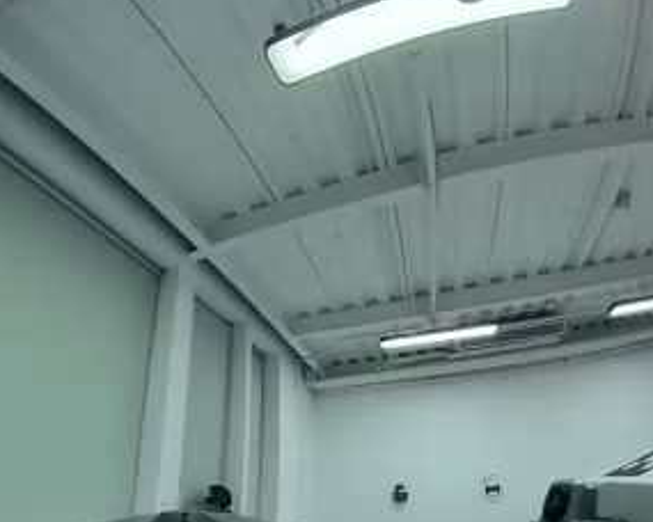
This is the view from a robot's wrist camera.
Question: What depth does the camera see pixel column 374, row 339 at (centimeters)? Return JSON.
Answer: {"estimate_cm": 416.0}

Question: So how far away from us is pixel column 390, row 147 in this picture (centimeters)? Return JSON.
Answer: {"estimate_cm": 217.6}

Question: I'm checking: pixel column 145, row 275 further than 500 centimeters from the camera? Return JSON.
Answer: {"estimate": false}

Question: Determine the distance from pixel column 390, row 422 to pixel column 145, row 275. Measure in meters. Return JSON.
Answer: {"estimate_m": 3.484}

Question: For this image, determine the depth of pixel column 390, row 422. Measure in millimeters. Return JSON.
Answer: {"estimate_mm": 4183}

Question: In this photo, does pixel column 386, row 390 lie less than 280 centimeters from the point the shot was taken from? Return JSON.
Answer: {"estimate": false}

